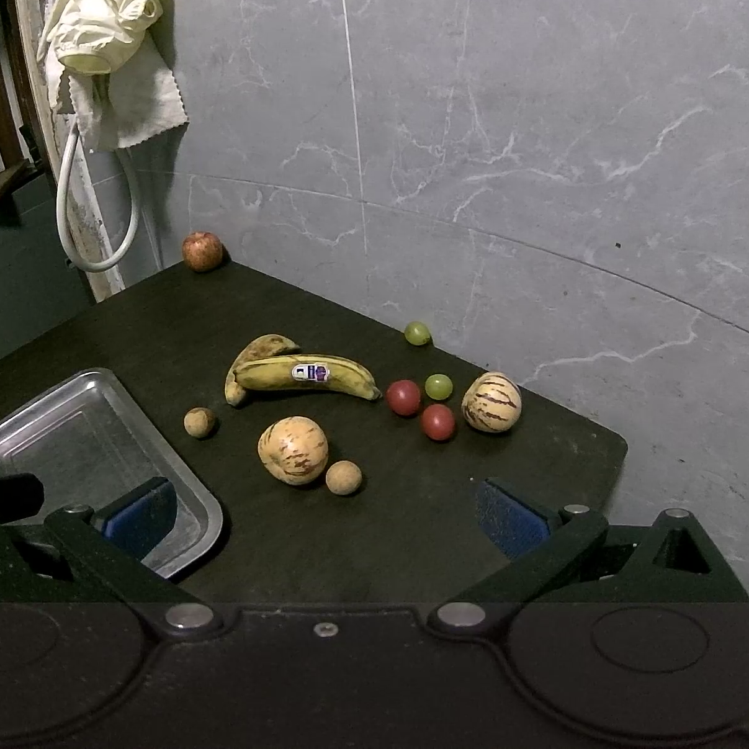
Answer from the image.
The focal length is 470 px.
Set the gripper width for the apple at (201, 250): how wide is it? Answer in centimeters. Approximately 7 cm.
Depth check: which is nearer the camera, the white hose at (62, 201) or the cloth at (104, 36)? The cloth.
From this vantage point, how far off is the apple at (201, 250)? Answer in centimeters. Approximately 68 cm.
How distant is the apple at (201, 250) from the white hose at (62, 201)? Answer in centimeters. Approximately 28 cm.
